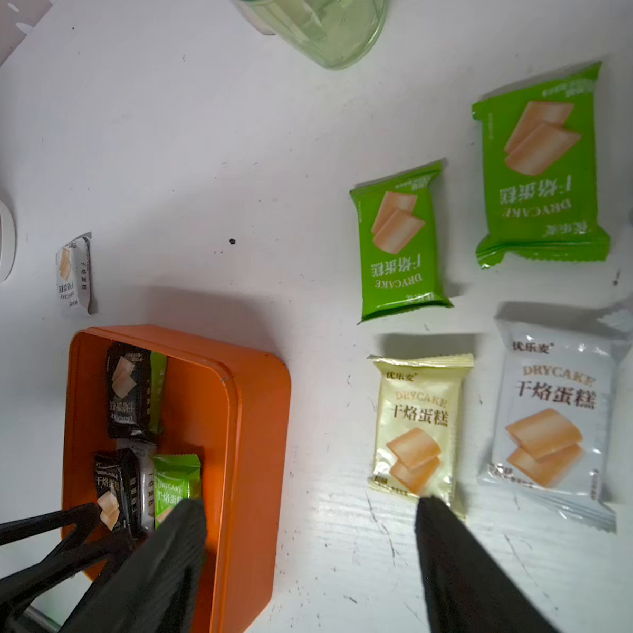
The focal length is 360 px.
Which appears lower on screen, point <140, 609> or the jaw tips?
point <140, 609>

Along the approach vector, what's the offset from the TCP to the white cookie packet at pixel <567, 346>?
about 7.4 cm

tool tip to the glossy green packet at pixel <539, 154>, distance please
about 17.5 cm

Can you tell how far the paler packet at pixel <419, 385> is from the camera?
about 19.2 cm

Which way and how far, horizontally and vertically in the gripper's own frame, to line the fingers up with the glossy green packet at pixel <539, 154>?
right 10.7 cm, then up 7.6 cm

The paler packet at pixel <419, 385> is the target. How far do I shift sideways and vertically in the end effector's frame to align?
right 6.0 cm, then down 3.0 cm

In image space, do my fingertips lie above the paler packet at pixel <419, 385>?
no

